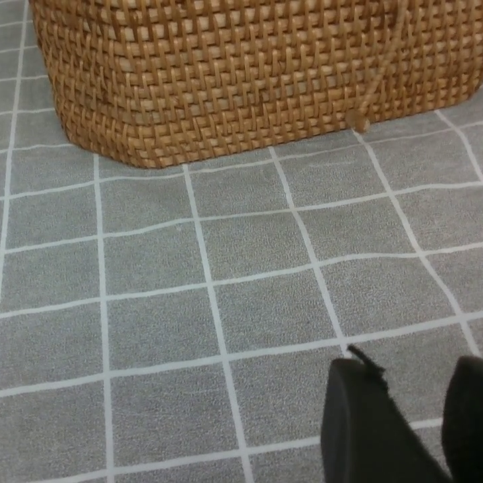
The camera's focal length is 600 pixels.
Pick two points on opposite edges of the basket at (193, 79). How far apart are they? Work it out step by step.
Actual span ≈ 23.8 cm
Edge pixels: (50, 83), (480, 83)
Span in pixels = 480 − 50 = 430 px
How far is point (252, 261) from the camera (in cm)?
27.5
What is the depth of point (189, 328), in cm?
25.3
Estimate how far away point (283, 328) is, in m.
0.249
